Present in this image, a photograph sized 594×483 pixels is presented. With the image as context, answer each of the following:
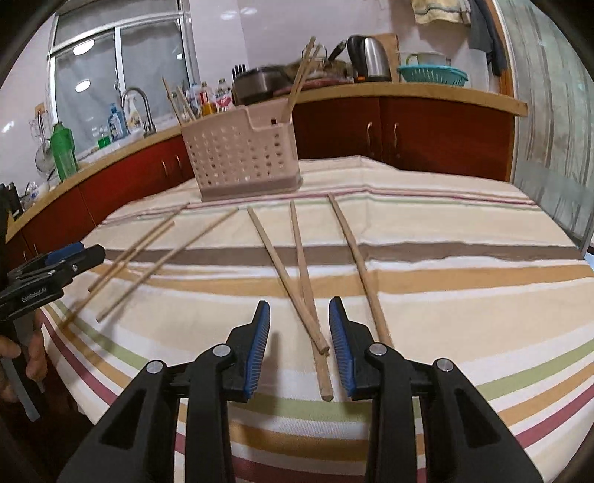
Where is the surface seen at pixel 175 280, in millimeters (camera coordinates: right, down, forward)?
(-126, 31, 206)

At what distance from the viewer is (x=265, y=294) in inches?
6.84

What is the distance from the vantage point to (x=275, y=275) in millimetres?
191

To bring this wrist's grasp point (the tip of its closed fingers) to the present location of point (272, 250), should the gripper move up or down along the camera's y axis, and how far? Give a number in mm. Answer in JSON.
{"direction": "up", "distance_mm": 36}

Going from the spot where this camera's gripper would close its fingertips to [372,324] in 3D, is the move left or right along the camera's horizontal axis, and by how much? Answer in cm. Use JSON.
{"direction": "right", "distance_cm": 4.6}

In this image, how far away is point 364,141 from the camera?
615 mm

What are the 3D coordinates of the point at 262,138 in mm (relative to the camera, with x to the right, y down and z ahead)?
(-53, -163, 299)

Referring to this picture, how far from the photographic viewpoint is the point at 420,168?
0.546m

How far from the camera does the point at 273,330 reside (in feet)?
0.475

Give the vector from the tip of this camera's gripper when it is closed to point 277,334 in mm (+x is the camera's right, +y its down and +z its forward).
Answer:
(-15, 19, 12)

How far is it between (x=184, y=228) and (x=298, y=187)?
0.185 metres

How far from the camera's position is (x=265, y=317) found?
105mm

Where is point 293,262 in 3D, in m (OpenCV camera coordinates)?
(-0.005, 0.011, 0.201)

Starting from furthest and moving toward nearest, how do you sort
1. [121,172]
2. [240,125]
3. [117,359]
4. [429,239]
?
[121,172], [240,125], [429,239], [117,359]

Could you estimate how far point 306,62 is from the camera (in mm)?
217

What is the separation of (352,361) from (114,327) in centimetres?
21.8

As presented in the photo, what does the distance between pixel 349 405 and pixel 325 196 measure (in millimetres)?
264

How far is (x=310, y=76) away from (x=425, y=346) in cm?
107.5

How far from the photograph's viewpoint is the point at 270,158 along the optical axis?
1.041 feet

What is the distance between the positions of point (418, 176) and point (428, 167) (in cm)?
26.8

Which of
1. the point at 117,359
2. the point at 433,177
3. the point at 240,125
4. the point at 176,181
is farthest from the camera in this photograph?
the point at 176,181

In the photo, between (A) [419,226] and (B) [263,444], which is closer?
(B) [263,444]

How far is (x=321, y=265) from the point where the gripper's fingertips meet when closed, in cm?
6.8

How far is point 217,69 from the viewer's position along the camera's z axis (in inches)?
47.24

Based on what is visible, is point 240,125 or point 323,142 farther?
point 323,142

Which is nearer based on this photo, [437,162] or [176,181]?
[437,162]

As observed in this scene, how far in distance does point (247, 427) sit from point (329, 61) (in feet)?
3.543
